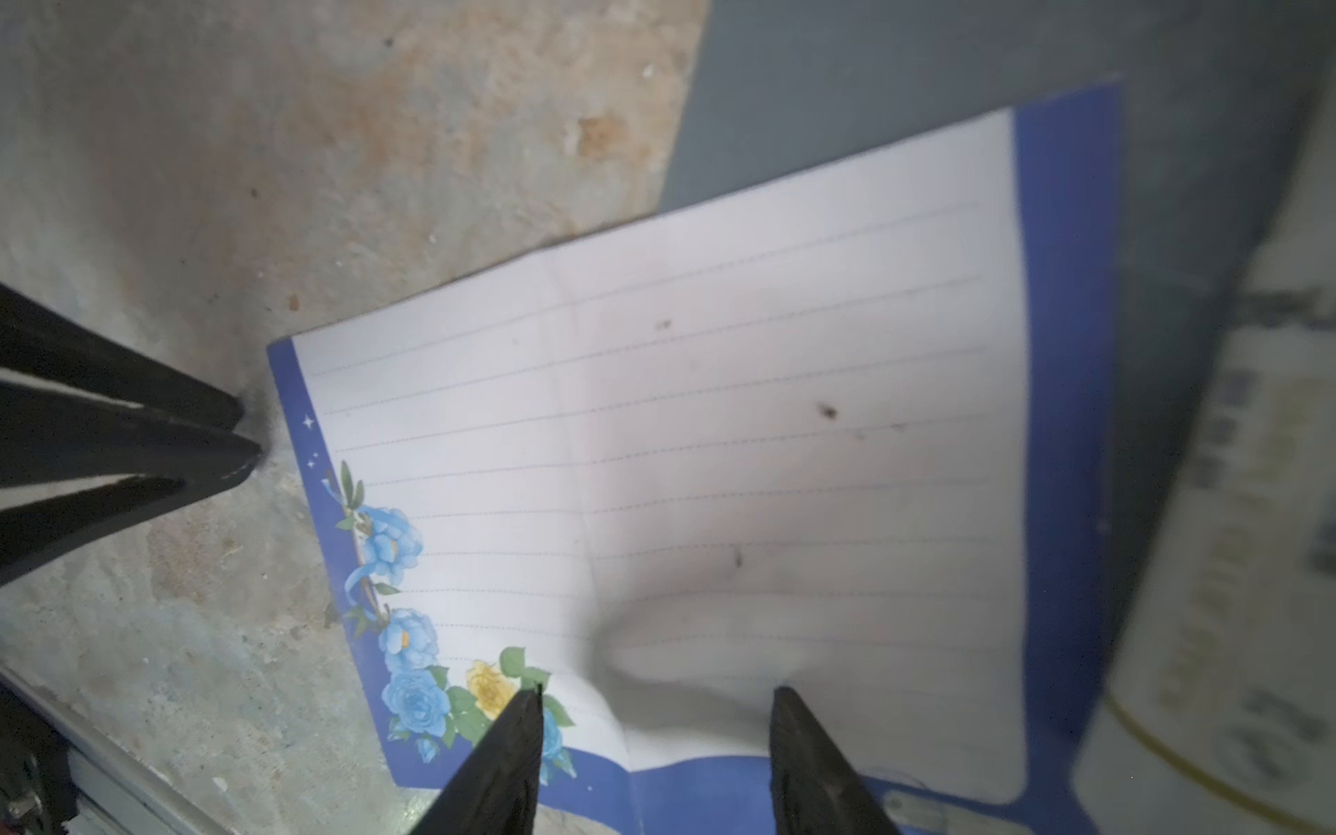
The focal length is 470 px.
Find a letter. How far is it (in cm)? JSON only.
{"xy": [722, 433], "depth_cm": 8.5}
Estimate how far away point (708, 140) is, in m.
0.075
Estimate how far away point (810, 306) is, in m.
0.075
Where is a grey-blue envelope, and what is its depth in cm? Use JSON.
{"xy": [867, 72], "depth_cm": 6.6}
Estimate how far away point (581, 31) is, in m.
0.078
